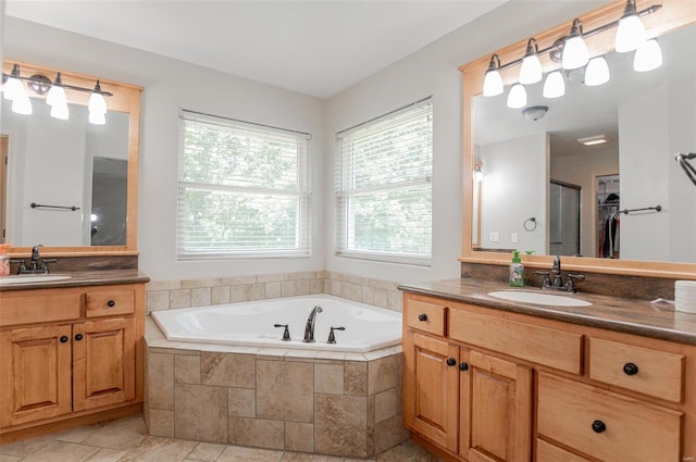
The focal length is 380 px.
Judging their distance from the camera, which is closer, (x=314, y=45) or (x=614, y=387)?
(x=614, y=387)

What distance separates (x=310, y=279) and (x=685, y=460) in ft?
9.38

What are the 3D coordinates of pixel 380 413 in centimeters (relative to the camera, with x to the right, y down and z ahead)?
(17, 97, 203)

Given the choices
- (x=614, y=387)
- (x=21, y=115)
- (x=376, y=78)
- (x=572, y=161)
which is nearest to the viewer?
(x=614, y=387)

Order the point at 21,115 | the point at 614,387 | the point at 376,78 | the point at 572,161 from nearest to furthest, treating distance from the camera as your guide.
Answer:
the point at 614,387, the point at 572,161, the point at 21,115, the point at 376,78

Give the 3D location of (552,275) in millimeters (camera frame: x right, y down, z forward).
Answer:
(1075, 234, 2016)

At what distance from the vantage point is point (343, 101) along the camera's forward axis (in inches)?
140

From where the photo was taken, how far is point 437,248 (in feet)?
8.77

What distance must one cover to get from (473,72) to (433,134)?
463mm

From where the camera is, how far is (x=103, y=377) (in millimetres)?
2268

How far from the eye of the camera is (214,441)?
6.88 ft

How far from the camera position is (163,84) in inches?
115

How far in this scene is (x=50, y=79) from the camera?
259cm

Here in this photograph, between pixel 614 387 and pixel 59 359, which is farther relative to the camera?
pixel 59 359

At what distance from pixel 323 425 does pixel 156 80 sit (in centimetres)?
268

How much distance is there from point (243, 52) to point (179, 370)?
2.23m

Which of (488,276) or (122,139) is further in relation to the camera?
(122,139)

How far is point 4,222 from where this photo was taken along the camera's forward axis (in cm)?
246

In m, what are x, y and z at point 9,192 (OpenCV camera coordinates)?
(-2.18, -0.24, 2.47)

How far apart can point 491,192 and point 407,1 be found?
4.08 feet

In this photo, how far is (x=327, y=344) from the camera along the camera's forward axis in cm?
219

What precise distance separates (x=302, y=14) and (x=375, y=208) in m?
1.55

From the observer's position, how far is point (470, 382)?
176cm
